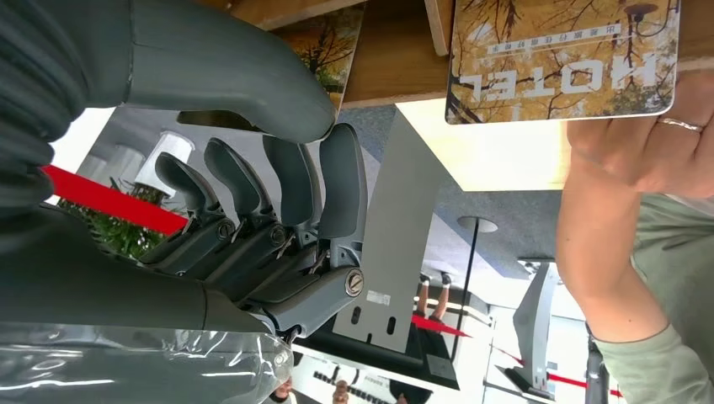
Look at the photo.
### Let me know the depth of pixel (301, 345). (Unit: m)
0.888 meters

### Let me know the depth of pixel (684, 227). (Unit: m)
0.583 meters

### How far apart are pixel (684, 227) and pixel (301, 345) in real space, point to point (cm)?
79.4 centimeters

